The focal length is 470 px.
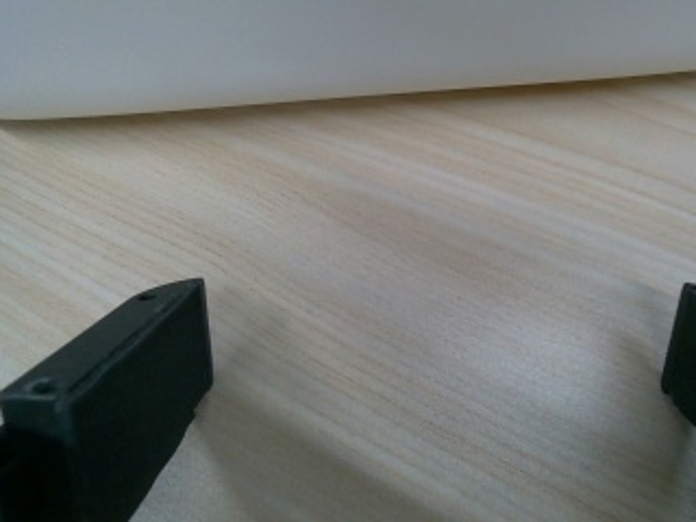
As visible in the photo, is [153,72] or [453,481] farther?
[153,72]

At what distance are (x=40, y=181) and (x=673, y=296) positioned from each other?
16.4cm

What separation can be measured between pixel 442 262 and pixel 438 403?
0.03 m

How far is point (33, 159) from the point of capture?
0.14 m

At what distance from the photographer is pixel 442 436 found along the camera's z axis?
9.3 cm

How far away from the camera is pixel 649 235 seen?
107 millimetres

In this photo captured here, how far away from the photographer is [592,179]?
116 millimetres

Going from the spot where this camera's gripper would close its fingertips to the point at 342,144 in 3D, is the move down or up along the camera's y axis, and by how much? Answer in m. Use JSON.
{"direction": "up", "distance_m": 0.040}

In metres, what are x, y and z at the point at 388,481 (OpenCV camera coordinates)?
(0.008, 0.043, 0.090)

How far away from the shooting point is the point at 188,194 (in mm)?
128

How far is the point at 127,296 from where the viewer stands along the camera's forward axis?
4.54 inches

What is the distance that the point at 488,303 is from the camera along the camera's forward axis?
0.10m

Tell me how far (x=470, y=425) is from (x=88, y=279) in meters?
0.10

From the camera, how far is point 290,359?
0.339 ft

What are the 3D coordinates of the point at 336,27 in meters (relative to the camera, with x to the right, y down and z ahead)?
(-0.002, -0.053, 0.107)

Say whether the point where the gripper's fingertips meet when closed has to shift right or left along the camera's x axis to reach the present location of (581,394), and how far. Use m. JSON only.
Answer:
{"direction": "right", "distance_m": 0.030}

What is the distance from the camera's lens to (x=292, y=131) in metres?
0.13

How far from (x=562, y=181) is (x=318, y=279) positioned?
0.07 meters

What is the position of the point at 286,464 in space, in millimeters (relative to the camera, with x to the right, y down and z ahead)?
(-12, 40, 94)

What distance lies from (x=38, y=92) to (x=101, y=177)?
2.5cm

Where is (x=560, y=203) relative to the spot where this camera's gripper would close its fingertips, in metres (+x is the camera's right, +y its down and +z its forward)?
(0.034, -0.023, 0.003)

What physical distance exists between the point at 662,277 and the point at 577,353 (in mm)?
29

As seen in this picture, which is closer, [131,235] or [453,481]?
[453,481]

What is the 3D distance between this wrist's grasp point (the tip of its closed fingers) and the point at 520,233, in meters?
0.03

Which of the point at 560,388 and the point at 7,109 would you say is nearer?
the point at 560,388
